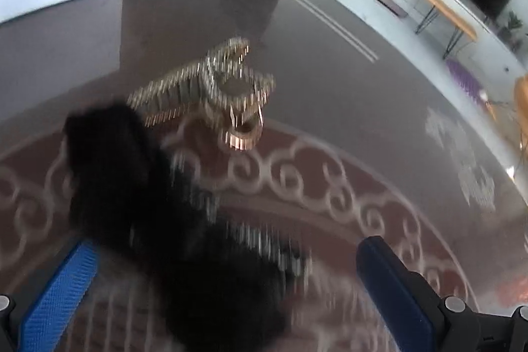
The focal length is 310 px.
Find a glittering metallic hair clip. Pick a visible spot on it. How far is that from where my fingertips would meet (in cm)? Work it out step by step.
Where the fingertips would meet: at (228, 233), depth ≈ 12.9 cm
Glittering metallic hair clip: at (221, 95), depth ≈ 14.0 cm
Ahead = object depth − fingertip depth = 14.0 − 12.9 = 1.1 cm
Right of the fingertips ≈ -0.3 cm
Down from the fingertips ≈ -6.1 cm
Total distance = √(ahead² + right² + down²) = √(1.1² + (-0.3)² + (-6.1)²) = 6.2 cm
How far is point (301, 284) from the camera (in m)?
0.127
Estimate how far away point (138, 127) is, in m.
0.103
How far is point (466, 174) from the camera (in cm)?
21.2
